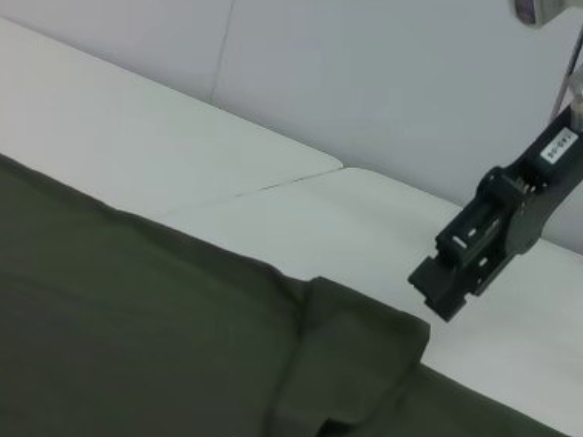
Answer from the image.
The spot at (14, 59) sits 40 in from the camera.
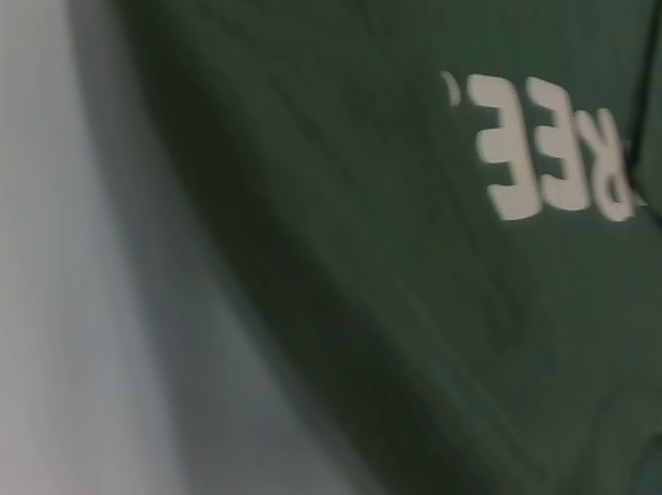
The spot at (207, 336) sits 9 in from the camera.
